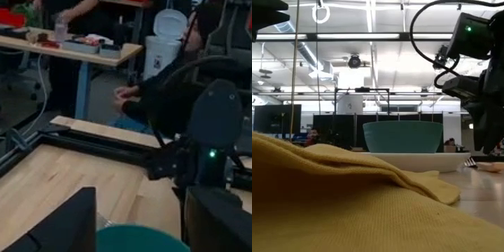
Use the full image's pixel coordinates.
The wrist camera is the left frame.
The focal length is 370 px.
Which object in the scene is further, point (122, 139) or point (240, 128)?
point (122, 139)

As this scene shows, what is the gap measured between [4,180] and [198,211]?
2.100 feet

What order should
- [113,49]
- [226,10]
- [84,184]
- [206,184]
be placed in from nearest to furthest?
[206,184], [226,10], [84,184], [113,49]

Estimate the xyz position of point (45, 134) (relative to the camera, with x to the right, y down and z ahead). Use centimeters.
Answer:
(-19.2, 1.9, 86.4)

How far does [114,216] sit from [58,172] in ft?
0.579

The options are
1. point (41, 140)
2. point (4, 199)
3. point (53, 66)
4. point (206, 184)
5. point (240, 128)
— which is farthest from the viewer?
point (53, 66)

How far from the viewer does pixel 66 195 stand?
66.2 cm

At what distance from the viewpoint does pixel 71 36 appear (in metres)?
2.586

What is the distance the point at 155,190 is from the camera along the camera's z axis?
2.365 ft

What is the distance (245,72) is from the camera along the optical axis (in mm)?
487

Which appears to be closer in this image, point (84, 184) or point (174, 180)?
point (174, 180)

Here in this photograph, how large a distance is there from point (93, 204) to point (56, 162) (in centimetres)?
69.6

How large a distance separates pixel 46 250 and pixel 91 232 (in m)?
0.026

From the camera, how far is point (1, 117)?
313.0 centimetres

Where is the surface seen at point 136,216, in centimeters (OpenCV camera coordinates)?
(1.7, 15.7, 62.8)

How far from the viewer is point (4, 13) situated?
274.0cm

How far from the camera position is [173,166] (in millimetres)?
492

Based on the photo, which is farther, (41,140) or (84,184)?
(41,140)

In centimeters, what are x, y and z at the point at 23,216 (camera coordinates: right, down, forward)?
(-16.8, 14.8, 58.3)

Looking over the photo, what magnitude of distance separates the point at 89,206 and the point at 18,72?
3.765m

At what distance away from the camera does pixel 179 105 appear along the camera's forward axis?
55.4 centimetres

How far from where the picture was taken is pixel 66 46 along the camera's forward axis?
2362mm

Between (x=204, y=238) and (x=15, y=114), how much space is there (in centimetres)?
332.3
